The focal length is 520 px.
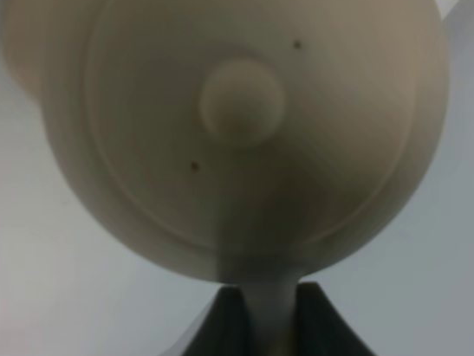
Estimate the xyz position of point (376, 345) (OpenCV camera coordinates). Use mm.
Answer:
(128, 154, 482)

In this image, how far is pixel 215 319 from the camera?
0.099 meters

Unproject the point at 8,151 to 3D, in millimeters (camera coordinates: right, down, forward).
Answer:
(-99, -12, 231)

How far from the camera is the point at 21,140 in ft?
0.751

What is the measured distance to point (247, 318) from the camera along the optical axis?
106mm

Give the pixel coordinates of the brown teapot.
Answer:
(241, 109)

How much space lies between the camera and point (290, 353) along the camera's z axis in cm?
11.1

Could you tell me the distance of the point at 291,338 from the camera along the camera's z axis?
11.1 cm

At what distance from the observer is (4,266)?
11.59 inches

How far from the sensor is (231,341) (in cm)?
9.1

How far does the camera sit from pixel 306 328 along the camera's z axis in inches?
3.73
